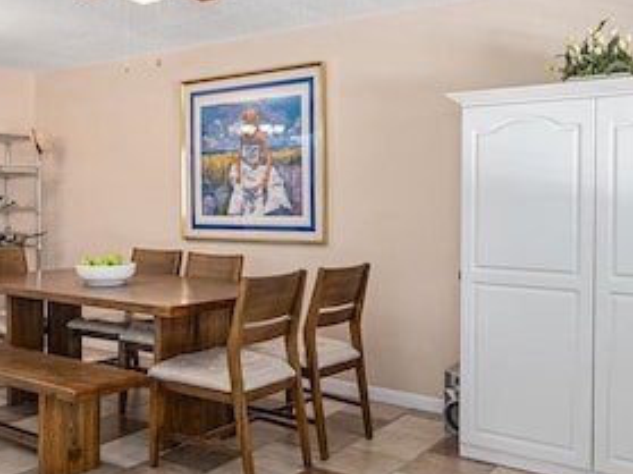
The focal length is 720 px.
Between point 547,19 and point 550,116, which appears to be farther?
point 547,19

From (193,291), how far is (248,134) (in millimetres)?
1704

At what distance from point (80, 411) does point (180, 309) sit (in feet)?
2.26

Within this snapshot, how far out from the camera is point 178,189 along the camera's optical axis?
5490 mm

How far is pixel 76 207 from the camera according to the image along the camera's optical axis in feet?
20.3

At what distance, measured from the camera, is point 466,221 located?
3.54 m

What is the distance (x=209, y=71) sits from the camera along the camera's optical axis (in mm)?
5215

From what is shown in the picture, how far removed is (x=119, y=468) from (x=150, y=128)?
3023 mm

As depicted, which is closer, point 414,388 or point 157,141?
point 414,388

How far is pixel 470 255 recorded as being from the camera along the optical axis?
3.54 meters

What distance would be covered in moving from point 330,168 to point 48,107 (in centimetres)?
305

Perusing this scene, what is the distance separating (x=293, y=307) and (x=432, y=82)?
68.6 inches

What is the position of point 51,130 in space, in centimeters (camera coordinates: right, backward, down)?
(-239, -633, -96)

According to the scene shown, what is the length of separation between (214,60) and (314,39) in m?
0.86

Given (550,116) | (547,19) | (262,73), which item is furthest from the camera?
(262,73)

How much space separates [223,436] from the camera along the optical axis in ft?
11.8

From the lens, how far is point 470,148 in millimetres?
3490

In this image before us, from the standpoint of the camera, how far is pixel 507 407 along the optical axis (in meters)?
3.47

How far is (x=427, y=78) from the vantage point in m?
4.34

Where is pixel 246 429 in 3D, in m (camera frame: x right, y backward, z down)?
(-0.31, -3.09, 0.82)

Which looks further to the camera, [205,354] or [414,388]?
[414,388]

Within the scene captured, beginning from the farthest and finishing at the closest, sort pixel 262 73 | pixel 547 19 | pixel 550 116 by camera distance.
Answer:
1. pixel 262 73
2. pixel 547 19
3. pixel 550 116

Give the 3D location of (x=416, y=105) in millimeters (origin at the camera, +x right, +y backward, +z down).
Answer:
(592, -4381, -796)
